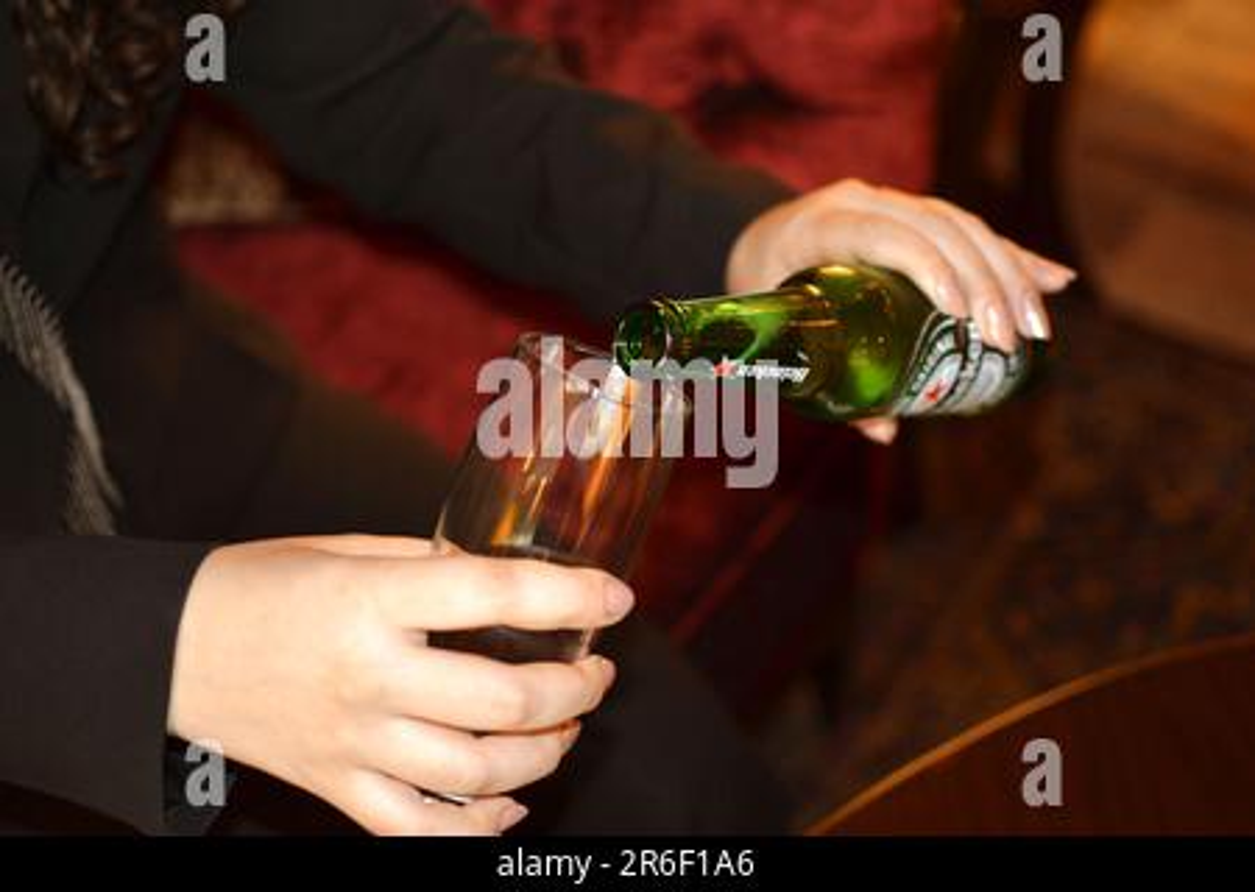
| the green glass bottle at pixel (832, 347) camera range (m) | 0.989 |
| breadth of the beer glass at pixel (559, 478) (m) | 0.070 |
| the green glass bottle at pixel (832, 347) aperture needed (m) | 0.064 |
